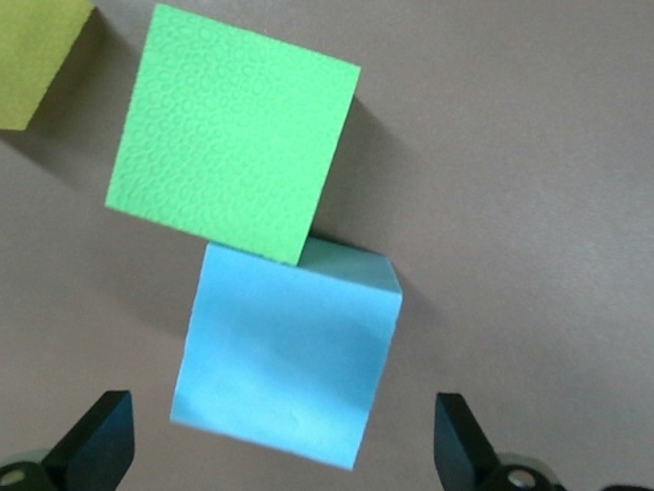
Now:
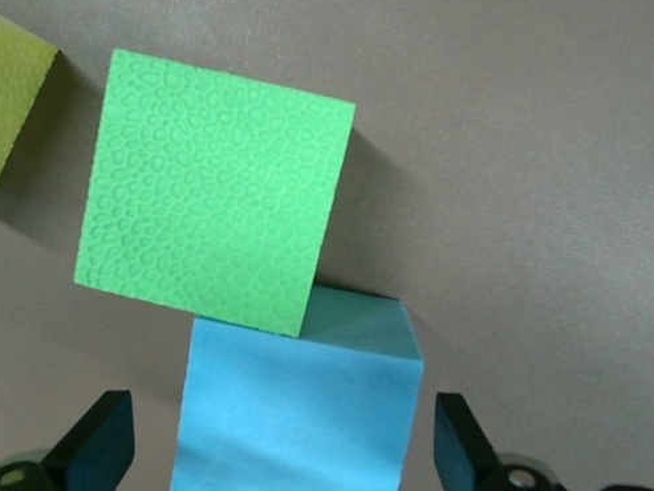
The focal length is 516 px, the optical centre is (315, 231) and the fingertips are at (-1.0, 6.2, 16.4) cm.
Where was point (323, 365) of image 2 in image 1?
[315, 293]
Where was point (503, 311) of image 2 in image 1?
[478, 273]
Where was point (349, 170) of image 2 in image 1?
[350, 135]
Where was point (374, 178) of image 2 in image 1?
[372, 144]
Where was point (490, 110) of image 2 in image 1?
[479, 91]
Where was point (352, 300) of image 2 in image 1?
[344, 250]
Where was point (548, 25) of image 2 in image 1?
[537, 18]
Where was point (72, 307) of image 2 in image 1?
[90, 242]
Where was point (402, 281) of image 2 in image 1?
[390, 240]
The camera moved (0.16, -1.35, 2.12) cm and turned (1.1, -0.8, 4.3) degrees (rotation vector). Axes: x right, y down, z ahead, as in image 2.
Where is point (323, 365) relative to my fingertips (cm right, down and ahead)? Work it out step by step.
Same point in image 1: (315, 293)
Lens distortion: small
Without the rotation = (315, 293) rotated by (-1.1, 0.8, -4.3) degrees = (327, 303)
Parallax in y = 303 - 365 = -62 px
Pixels from centre = 303 - 231 = 72 px
Depth = (focal length * move down - pixels from centre * move ahead) / parallax = (516 * (-1.35) - 72 * 2.12) / (-62) = (-696.6 - 152.64) / (-62) = -849.24 / (-62) = 13.7 cm
Right of the camera = (x - centre x) * depth / focal length = (323 - 315) * 13.7 / 516 = 0.2 cm
Down from the camera = (y - centre y) * depth / focal length = (365 - 231) * 13.7 / 516 = 3.6 cm
Offset = (right, down, depth) - fingertips = (0.2, 3.6, 13.7) - (-1.0, 6.2, 16.4) = (1.2, -2.6, -2.7) cm
Would the fingertips close on that exact spot? no
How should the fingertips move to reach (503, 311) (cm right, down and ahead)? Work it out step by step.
Same point in image 1: (478, 273)
Lens distortion: small
Without the rotation = (478, 273) rotated by (-1.1, 0.8, -4.3) degrees = (489, 270)
Parallax in y = 270 - 311 = -41 px
Pixels from centre = 270 - 231 = 39 px
Depth = (focal length * move down - pixels from centre * move ahead) / parallax = (516 * (-1.35) - 39 * 2.12) / (-41) = (-696.6 - 82.68) / (-41) = -779.28 / (-41) = 19.0 cm
Right of the camera = (x - centre x) * depth / focal length = (503 - 315) * 19.0 / 516 = 6.9 cm
Down from the camera = (y - centre y) * depth / focal length = (311 - 231) * 19.0 / 516 = 2.9 cm
Offset = (right, down, depth) - fingertips = (6.9, 2.9, 19.0) - (-1.0, 6.2, 16.4) = (7.9, -3.3, 2.6) cm
Would the fingertips close on that exact spot? no
